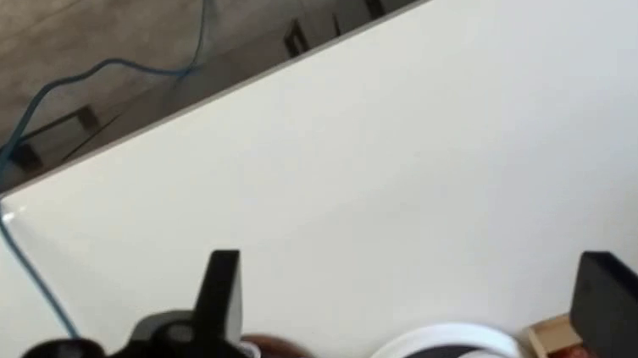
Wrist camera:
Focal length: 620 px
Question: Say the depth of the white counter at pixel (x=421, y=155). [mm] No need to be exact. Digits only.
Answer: 639

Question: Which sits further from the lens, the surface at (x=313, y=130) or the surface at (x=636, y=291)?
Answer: surface at (x=313, y=130)

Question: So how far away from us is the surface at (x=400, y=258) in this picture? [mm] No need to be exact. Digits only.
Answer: 681

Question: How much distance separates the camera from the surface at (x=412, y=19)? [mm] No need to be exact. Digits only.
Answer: 595

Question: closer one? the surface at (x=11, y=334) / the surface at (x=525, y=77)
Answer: surface at (x=525, y=77)

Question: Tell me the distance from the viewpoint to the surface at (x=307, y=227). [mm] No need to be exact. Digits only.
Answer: 669

